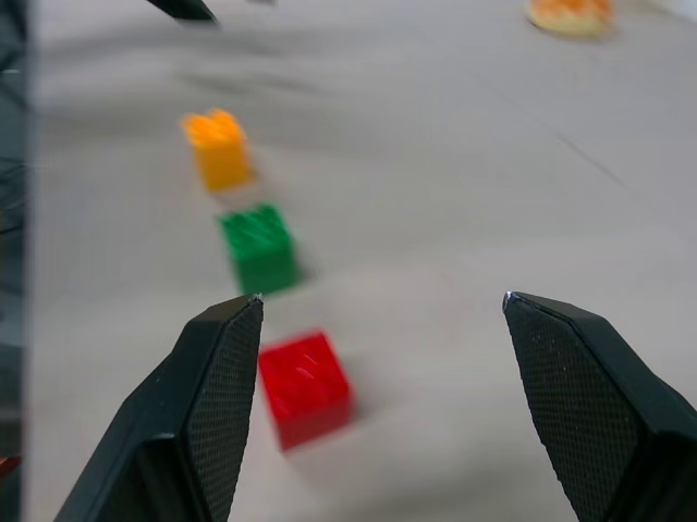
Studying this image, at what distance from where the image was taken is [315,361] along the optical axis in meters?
0.162

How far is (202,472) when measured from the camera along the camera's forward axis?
0.205 feet

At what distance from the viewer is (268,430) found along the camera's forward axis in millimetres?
184

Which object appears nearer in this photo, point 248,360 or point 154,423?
point 154,423

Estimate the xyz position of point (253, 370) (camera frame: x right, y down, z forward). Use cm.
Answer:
(-2.0, 2.4, 9.4)

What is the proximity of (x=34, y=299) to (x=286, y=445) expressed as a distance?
0.526 ft

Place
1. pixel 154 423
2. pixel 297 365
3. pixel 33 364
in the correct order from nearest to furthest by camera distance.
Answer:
1. pixel 154 423
2. pixel 297 365
3. pixel 33 364

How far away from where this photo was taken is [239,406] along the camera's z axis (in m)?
0.080

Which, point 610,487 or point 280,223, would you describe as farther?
point 280,223

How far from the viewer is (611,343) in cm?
7.2

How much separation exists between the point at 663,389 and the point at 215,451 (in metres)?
0.068

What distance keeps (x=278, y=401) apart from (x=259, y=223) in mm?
94

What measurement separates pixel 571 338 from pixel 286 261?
0.157 m

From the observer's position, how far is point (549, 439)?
3.23 inches

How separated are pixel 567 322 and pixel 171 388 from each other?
67 millimetres

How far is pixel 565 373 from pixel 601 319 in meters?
0.012

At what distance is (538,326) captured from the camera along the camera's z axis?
87 mm

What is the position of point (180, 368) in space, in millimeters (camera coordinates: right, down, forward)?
(-25, 17, 67)

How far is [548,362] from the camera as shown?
0.270ft

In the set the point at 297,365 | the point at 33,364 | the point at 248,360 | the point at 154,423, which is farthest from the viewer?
the point at 33,364

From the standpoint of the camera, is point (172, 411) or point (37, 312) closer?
point (172, 411)

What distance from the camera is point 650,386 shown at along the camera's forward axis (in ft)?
0.208

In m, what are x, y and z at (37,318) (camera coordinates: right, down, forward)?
(-0.155, 0.030, 0.219)
